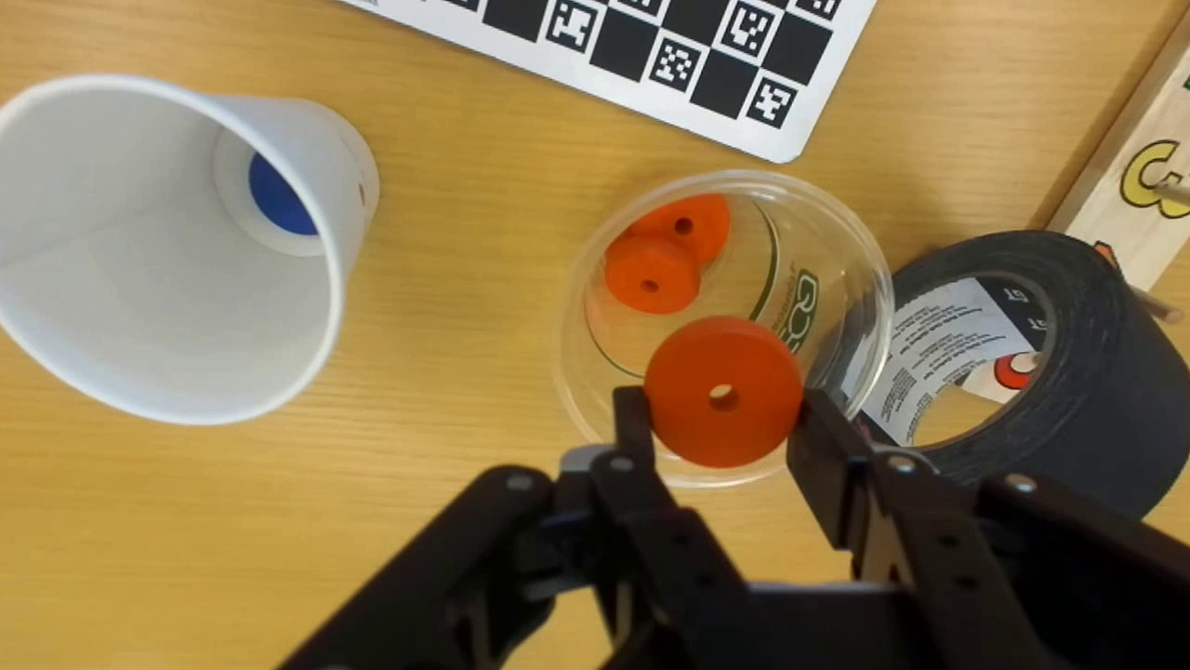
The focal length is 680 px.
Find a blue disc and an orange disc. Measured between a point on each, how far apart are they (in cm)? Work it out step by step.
Blue disc: pixel (274, 196), depth ≈ 25.2 cm
Orange disc: pixel (720, 375), depth ≈ 15.7 cm
Difference in the image plane ≈ 16.0 cm
Depth difference = 25.2 − 15.7 = 9.5 cm
Total distance = √(difference in the image plane² + depth difference²) = √(16.0² + 9.5²) = 18.6 cm
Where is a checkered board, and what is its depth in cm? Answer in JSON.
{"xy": [725, 66], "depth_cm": 25.1}
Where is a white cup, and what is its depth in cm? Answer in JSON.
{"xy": [188, 198], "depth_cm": 24.3}
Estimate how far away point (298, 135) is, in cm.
18.9
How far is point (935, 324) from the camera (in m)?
0.285
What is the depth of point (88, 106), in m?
0.161
